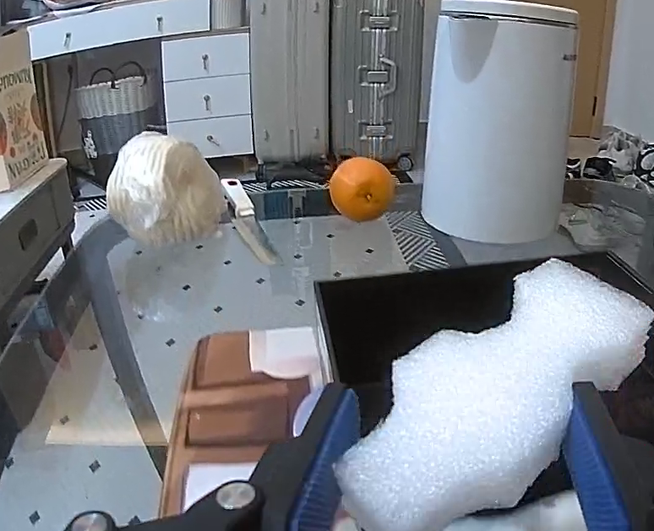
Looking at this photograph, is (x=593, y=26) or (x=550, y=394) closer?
(x=550, y=394)

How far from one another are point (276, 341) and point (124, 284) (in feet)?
0.565

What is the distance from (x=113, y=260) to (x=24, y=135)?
79.2 centimetres

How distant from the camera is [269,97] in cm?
187.5

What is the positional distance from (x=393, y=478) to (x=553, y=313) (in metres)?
0.062

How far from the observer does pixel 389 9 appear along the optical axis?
1725 millimetres

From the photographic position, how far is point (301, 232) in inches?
19.77

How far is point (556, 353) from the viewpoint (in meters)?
0.115

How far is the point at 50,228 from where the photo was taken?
1.073 m

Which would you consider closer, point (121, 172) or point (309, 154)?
point (121, 172)

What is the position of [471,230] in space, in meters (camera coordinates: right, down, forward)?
(0.134, -0.033, 0.470)

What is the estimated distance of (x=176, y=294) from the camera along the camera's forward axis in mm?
408

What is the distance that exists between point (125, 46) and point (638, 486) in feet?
7.573

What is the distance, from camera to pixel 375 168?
1.616 feet

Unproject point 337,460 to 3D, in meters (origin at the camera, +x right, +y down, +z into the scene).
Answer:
(0.001, 0.039, 0.099)

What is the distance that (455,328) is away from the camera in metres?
0.280

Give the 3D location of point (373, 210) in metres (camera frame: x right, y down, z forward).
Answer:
(0.043, -0.052, 0.491)

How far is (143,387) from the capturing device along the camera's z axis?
312mm

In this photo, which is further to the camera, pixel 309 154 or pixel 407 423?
pixel 309 154

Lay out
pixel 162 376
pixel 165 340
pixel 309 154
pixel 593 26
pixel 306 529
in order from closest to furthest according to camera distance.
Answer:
pixel 306 529
pixel 162 376
pixel 165 340
pixel 309 154
pixel 593 26

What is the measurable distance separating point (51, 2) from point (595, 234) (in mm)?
2046

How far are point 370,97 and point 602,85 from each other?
1406mm

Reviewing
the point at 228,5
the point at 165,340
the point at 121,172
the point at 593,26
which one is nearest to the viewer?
the point at 165,340
